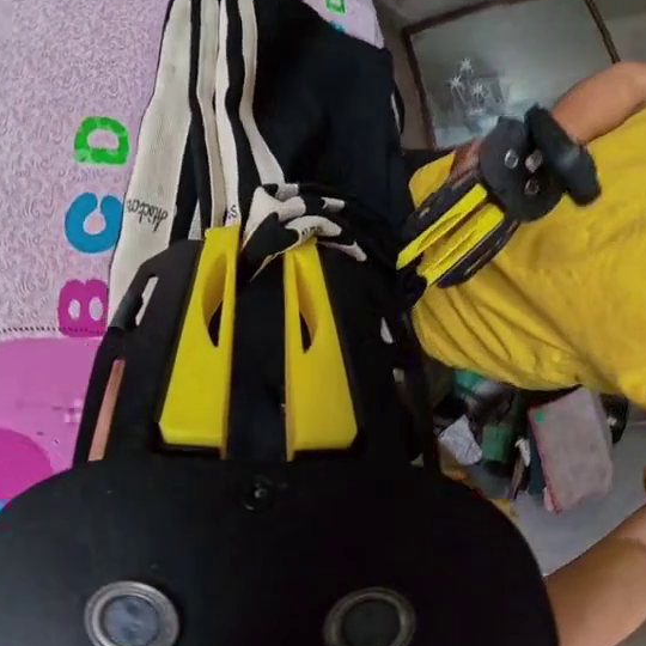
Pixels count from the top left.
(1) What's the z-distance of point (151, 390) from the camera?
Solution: 0.068 m
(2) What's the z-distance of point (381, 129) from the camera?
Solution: 0.387 m
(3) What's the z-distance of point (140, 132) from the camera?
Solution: 0.193 m
